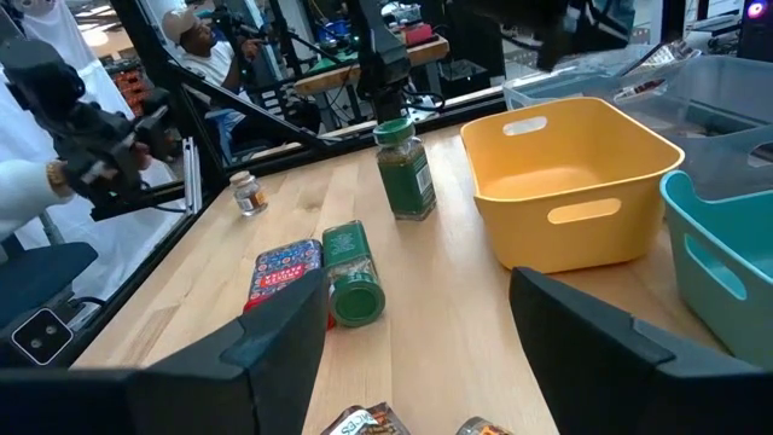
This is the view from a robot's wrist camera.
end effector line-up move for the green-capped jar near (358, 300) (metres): 0.03 to the left; 0.12 down
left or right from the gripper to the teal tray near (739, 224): right
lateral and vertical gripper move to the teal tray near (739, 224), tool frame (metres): 0.23 to the right; 0.04 down
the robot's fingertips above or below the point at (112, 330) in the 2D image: above
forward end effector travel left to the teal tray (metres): 0.15
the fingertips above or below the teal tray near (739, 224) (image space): below
